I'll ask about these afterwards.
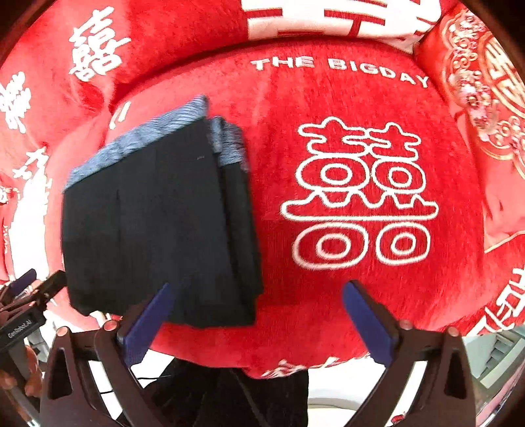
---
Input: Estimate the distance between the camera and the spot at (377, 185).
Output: About 7.4 inches.
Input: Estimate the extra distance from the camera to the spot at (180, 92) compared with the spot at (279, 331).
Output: About 2.2 inches.
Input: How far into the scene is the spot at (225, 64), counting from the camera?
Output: About 9.6 inches.
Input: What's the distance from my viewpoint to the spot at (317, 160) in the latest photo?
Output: About 8.0 inches.
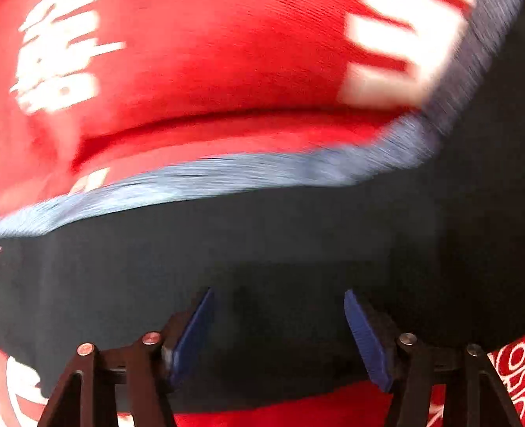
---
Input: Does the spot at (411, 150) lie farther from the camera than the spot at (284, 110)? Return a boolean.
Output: False
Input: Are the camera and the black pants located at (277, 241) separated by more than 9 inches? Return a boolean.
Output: False
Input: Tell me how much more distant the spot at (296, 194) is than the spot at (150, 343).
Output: About 3.4 inches.
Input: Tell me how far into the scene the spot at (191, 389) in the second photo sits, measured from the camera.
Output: About 4.2 inches.
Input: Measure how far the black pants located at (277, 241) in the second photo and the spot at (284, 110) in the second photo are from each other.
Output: About 4.2 inches.
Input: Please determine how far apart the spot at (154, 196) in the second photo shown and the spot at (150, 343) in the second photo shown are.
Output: About 4.8 inches.
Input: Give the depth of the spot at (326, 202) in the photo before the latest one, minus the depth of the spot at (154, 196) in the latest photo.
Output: 1.1 inches.
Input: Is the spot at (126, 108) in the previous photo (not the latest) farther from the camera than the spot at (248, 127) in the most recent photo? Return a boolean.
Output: True
